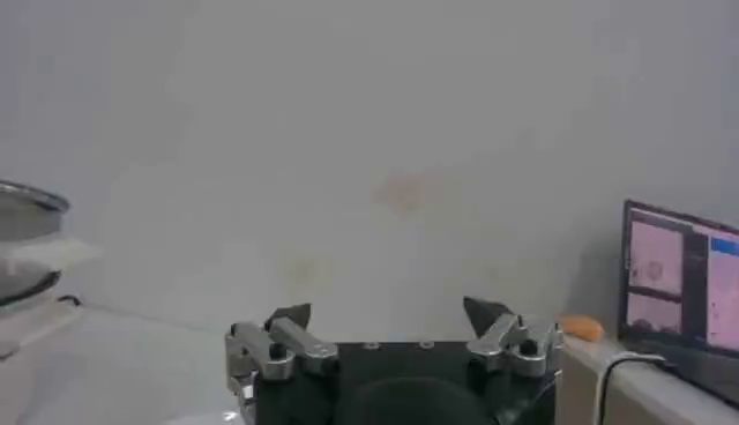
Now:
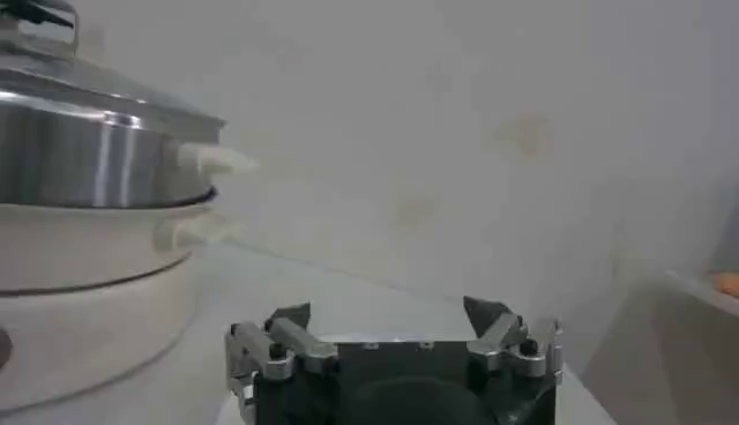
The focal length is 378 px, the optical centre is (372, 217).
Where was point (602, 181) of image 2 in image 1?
[473, 236]
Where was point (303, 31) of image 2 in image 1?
[186, 98]
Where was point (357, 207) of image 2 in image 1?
[245, 267]
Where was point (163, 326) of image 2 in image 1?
out of view
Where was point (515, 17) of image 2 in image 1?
[387, 91]
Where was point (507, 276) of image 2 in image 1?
[395, 327]
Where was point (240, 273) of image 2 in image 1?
[112, 346]
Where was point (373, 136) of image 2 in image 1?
[259, 199]
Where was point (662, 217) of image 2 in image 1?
[526, 265]
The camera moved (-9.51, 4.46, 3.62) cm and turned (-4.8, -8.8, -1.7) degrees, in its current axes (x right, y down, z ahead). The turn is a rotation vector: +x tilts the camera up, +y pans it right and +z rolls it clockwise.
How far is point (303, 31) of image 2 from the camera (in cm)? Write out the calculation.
In image 1: (186, 98)
Lens distortion: small
With the camera's turn undone = (186, 98) rotated by (4.8, 8.8, 1.7) degrees = (253, 66)
Shift in x = 253 - 303 = -50 px
Pixels from centre = 253 - 372 = -119 px
Depth = (focal length × move right - pixels from centre × move ahead) / shift = (378 × (-9.51) - (-119) × 3.62) / (-50) = (-3594.78 - (-430.78)) / (-50) = -3164 / (-50) = 63.3 cm
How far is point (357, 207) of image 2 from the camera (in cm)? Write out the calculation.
In image 1: (245, 267)
Lens distortion: small
With the camera's turn undone = (245, 267) rotated by (4.8, 8.8, 1.7) degrees = (307, 231)
Shift in x = 307 - 357 = -50 px
Pixels from centre = 307 - 372 = -65 px
Depth = (focal length × move right - pixels from centre × move ahead) / shift = (378 × (-9.51) - (-65) × 3.62) / (-50) = (-3594.78 - (-235.3)) / (-50) = -3359.48 / (-50) = 67.2 cm
